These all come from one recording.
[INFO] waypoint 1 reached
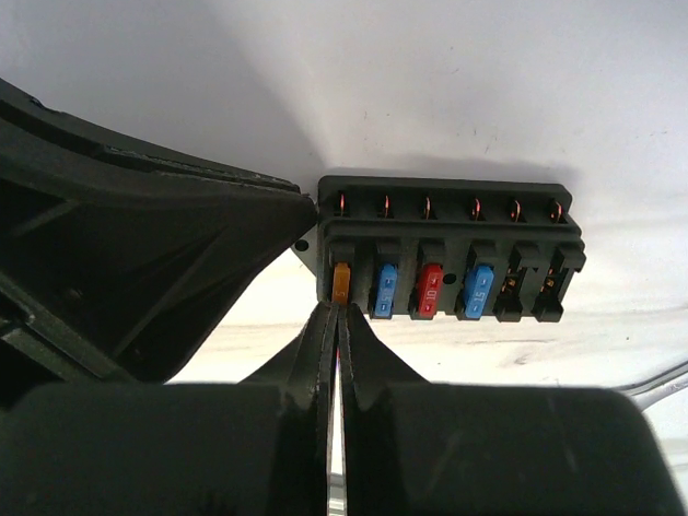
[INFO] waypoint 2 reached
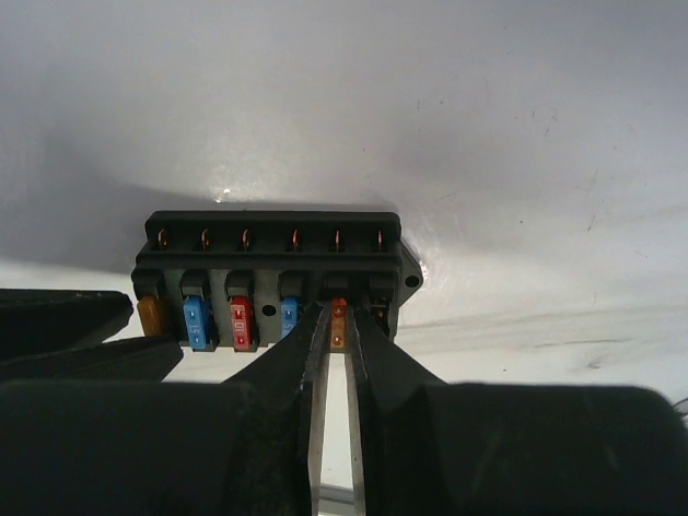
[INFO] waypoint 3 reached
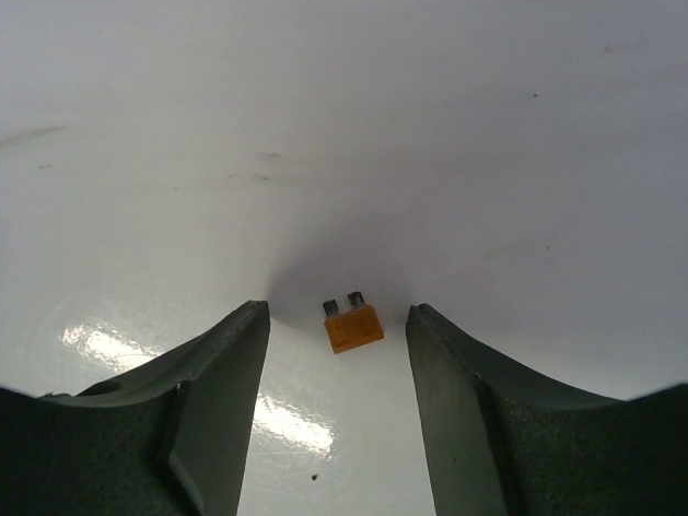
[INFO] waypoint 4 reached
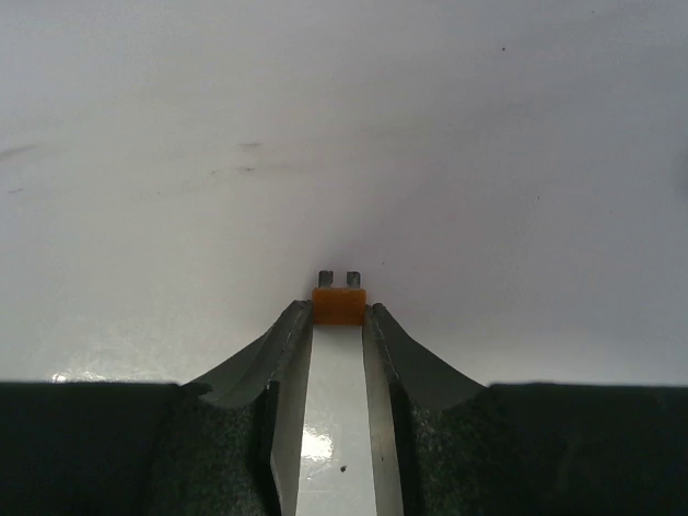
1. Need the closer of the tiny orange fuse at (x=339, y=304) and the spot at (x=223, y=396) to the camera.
The spot at (x=223, y=396) is closest.
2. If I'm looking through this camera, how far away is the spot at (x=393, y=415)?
Estimated at 0.066m.
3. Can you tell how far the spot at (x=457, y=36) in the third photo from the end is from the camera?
It's about 0.127m away.
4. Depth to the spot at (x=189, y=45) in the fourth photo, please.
The spot at (x=189, y=45) in the fourth photo sits about 0.132m away.
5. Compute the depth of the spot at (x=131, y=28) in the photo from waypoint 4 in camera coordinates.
The spot at (x=131, y=28) in the photo from waypoint 4 sits about 0.130m away.
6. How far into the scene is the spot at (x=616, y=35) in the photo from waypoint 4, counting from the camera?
Roughly 0.133m.
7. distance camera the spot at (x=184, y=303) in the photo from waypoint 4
Approximately 0.149m.
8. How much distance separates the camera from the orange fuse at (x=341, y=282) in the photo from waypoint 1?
About 0.142m from the camera.
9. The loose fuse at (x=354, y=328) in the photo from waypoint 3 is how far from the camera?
Estimated at 0.151m.
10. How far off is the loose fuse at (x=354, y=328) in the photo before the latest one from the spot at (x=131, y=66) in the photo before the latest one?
It comes to 0.114m.
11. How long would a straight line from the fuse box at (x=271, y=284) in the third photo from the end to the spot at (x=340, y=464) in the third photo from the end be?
approx 0.143m
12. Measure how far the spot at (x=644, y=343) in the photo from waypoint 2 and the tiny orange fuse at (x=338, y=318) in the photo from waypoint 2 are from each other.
Looks like 0.143m.
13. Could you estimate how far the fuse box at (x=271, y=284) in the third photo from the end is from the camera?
0.147m or so.
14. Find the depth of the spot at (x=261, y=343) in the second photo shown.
The camera is 0.159m from the spot at (x=261, y=343) in the second photo shown.
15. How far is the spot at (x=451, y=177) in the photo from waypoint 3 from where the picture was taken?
Looks like 0.139m.
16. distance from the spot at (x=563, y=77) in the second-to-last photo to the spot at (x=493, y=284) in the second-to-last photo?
Around 0.068m.
